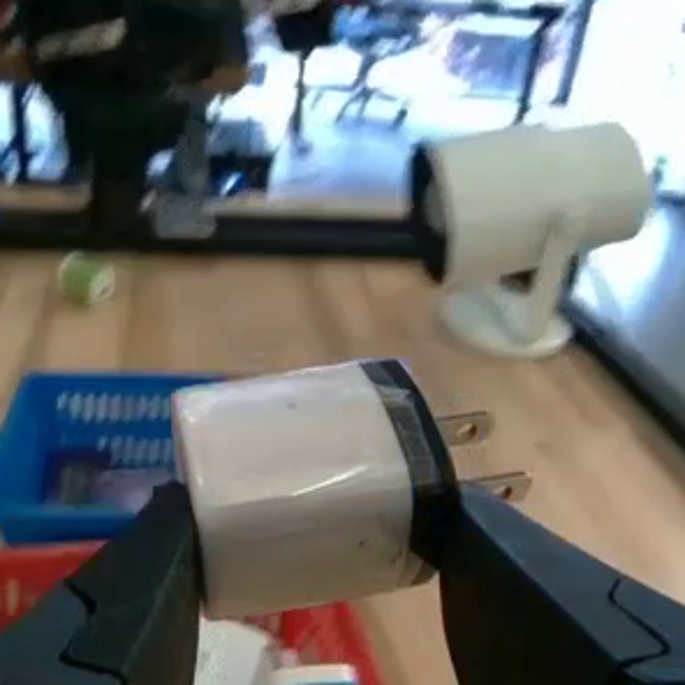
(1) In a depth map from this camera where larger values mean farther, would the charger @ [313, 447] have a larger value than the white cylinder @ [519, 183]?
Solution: No
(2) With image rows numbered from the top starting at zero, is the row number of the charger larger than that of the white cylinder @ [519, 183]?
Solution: Yes
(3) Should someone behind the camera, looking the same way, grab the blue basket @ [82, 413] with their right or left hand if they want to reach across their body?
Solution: Right
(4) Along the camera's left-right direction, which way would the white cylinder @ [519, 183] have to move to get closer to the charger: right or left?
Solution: Left
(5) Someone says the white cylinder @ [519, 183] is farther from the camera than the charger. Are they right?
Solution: Yes
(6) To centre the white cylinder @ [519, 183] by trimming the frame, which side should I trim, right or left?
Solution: Left
